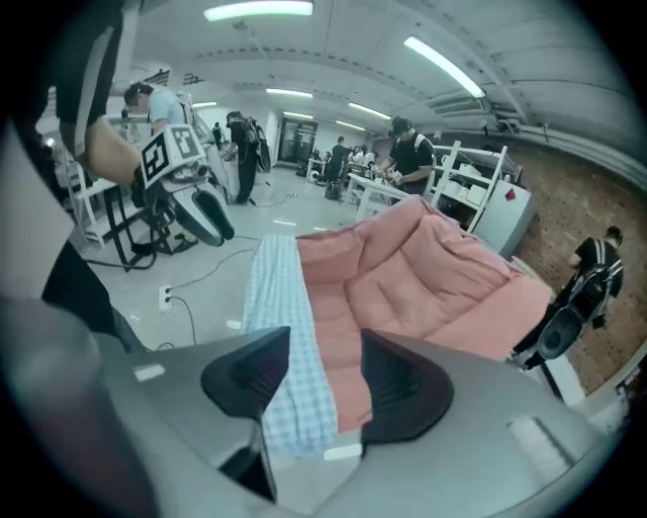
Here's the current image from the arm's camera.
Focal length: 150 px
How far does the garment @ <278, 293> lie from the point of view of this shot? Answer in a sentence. The distance between the camera and the garment @ <278, 293> comes out to 0.40 metres.
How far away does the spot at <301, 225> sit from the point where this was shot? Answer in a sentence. The spot at <301, 225> is at a depth of 2.10 metres.
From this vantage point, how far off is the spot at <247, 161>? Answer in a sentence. The spot at <247, 161> is at a depth of 1.92 metres.
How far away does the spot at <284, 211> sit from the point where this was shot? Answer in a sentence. Judging by eye, the spot at <284, 211> is 2.36 metres from the camera.
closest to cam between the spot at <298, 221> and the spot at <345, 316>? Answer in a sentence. Checking the spot at <298, 221> against the spot at <345, 316>, the one with less depth is the spot at <345, 316>.
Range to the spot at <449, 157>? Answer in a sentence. In this image, the depth of the spot at <449, 157> is roughly 2.06 metres.
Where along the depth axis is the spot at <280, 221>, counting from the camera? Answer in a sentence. The spot at <280, 221> sits 2.06 metres from the camera.
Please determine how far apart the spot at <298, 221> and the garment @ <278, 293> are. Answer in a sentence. Measured in 3D, the distance from the spot at <298, 221> to the garment @ <278, 293> is 1.90 metres.
